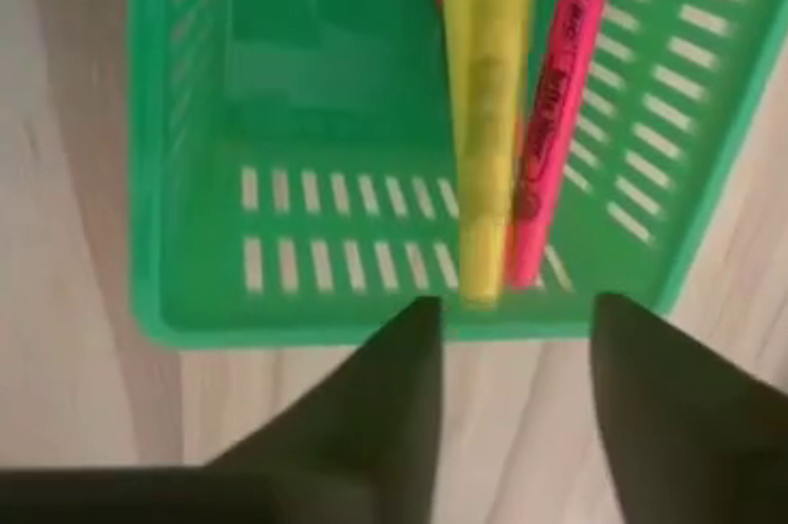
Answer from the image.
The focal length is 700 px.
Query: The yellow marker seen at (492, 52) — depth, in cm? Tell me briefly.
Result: Around 13.2 cm.
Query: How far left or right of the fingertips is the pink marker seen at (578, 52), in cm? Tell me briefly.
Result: About 1.6 cm to the right.
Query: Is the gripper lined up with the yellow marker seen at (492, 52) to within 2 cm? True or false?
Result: False.
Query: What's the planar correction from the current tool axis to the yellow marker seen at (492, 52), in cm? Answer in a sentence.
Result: You'd move 0.3 cm to the left and 3.6 cm up.
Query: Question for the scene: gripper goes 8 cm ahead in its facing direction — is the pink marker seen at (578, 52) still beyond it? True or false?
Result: False.
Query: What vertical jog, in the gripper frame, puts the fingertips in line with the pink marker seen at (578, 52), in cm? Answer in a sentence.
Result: Jog 3.4 cm up.
